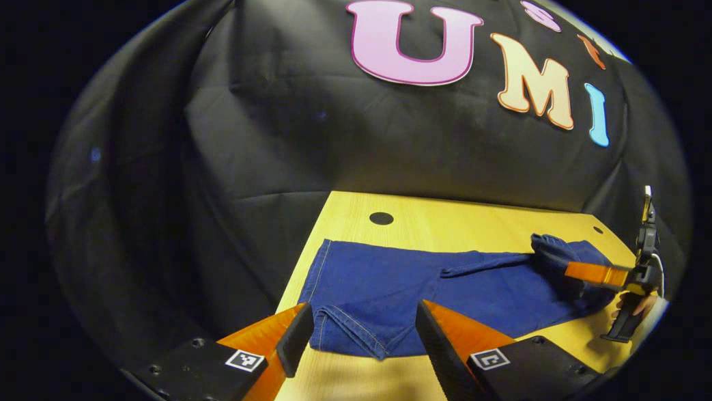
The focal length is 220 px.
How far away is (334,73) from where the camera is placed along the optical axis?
0.427 meters

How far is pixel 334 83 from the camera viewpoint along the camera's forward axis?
441mm

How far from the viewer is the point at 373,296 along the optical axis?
10.47 inches

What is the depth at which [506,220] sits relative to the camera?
509mm

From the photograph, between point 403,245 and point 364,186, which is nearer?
point 403,245

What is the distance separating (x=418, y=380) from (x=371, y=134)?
53.6 cm

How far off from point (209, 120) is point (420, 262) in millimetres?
627

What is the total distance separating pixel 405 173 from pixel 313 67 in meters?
0.384

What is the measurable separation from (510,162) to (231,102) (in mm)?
772

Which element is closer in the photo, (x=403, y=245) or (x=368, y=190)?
(x=403, y=245)

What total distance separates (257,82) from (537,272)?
2.544 ft

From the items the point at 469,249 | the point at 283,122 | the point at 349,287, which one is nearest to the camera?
the point at 349,287

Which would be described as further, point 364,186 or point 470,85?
point 364,186

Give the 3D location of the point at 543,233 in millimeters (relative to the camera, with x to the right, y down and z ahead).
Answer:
(531, 92, 444)

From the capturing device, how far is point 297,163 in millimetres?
561

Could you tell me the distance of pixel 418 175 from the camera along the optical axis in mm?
563

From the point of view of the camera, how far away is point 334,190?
612 millimetres

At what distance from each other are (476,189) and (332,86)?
19.42 inches

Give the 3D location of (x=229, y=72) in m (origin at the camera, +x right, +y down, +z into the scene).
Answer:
(-0.330, -0.387, 0.403)

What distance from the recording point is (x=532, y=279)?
0.268m

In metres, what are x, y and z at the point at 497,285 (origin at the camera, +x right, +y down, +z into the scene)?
(0.225, 0.149, 0.268)

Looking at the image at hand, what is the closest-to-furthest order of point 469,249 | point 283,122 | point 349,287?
point 349,287 → point 469,249 → point 283,122

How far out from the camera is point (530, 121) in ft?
1.405
